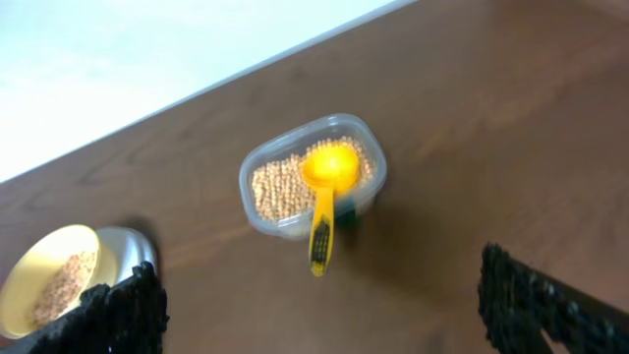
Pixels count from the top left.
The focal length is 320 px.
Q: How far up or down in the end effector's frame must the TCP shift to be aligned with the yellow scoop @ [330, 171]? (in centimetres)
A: 7.3 centimetres down.
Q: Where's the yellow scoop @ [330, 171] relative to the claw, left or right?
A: Right.
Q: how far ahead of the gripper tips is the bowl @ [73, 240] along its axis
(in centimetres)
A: 24.6 centimetres.
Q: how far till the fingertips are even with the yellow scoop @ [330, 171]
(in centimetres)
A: 25.5 centimetres.
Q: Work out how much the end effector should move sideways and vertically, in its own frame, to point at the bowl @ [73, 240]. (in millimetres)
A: 295 millimetres left, 163 millimetres down.
